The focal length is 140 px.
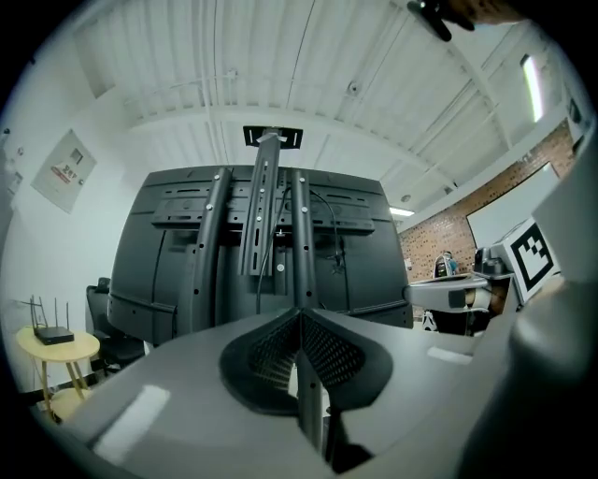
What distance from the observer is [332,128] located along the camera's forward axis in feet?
4.062

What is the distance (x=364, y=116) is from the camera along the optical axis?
1204 mm

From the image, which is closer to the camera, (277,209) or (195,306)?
(195,306)

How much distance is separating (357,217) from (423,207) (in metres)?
3.755

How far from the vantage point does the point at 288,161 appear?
1.864 meters

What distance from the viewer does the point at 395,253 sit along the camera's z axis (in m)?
0.477

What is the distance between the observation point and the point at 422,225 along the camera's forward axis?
278.6 cm

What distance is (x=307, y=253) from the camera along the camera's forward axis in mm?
280

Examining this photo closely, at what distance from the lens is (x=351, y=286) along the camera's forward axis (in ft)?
1.324

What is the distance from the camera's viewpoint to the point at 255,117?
108.5 cm

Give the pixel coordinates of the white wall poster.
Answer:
[65,169]

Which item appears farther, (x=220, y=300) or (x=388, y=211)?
(x=388, y=211)

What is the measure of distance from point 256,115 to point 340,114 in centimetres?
90.6

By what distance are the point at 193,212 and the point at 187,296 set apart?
0.715 ft

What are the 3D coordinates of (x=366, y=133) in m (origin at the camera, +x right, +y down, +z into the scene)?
(0.831, -1.299, 1.349)

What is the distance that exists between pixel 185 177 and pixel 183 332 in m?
0.558

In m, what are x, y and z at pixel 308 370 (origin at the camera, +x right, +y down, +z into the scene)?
(0.021, 0.239, 0.207)

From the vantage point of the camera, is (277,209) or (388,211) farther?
(388,211)
